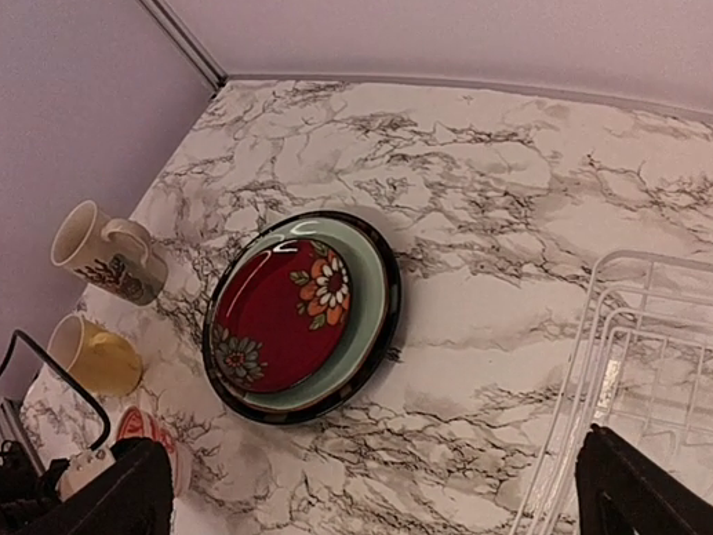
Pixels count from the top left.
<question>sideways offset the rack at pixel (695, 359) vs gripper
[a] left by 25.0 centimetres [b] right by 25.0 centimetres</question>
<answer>[b]</answer>
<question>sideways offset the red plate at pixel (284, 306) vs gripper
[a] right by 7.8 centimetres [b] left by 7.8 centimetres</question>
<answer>[b]</answer>
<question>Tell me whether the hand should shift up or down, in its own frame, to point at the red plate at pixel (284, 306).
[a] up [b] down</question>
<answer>[b]</answer>
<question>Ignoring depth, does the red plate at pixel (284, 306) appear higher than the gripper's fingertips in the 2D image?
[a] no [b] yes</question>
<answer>[b]</answer>
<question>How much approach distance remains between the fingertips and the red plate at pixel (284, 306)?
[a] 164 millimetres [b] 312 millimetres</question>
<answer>[b]</answer>
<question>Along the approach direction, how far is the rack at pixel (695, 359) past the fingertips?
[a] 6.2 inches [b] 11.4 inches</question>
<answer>[a]</answer>
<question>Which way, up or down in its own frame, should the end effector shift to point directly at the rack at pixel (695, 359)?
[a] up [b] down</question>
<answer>[b]</answer>
